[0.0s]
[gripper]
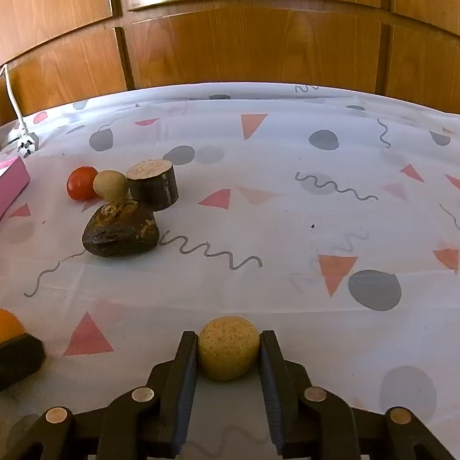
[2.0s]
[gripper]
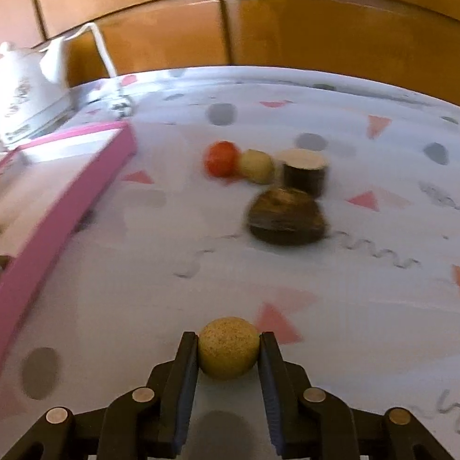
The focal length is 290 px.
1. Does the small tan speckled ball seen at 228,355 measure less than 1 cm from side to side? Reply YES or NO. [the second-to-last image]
NO
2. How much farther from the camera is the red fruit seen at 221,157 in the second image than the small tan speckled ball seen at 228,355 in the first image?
10.2 cm
